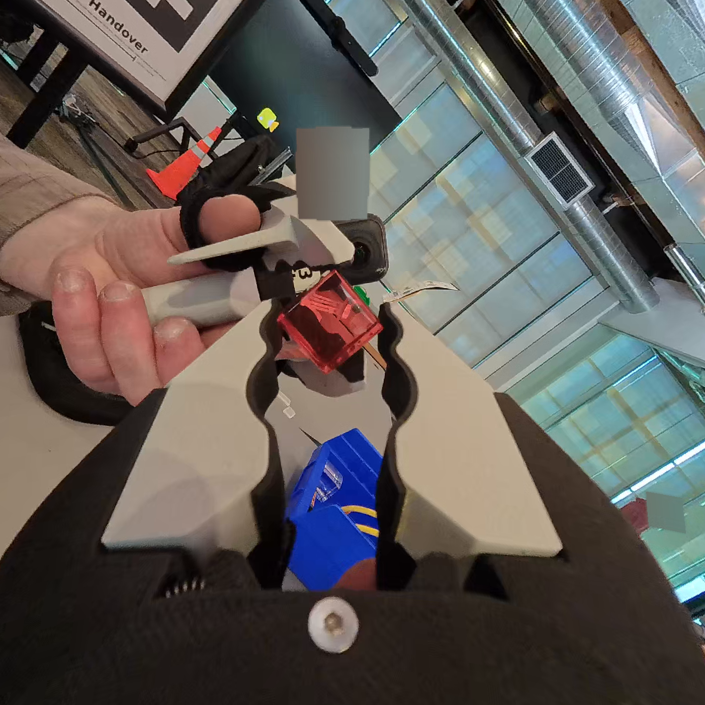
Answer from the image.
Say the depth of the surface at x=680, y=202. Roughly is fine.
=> I'd say 294cm.
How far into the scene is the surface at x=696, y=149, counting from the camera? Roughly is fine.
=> Maybe 283cm.
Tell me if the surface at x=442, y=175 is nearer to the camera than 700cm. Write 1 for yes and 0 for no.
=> 1
